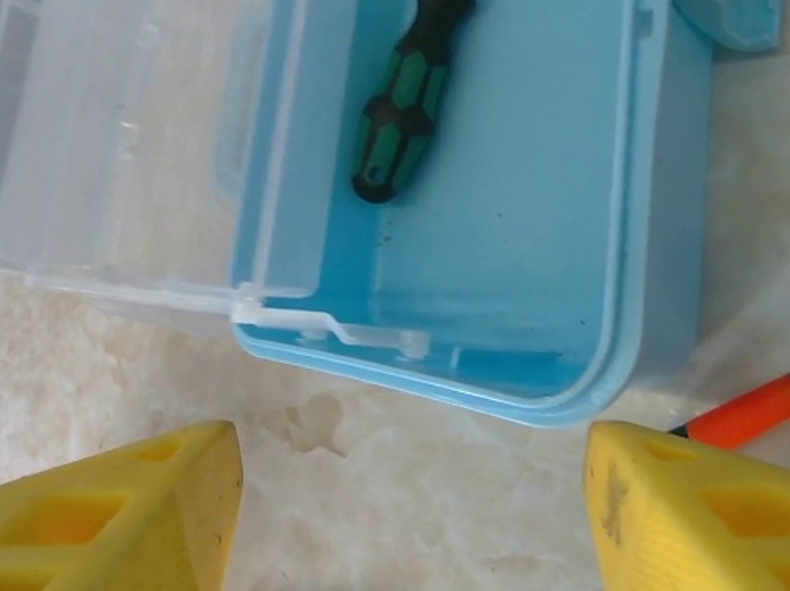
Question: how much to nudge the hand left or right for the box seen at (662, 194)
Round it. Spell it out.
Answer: Right six centimetres

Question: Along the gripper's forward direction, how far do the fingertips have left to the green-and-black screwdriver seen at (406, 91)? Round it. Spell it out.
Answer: Eighteen centimetres

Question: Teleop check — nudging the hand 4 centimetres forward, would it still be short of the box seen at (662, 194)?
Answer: Yes

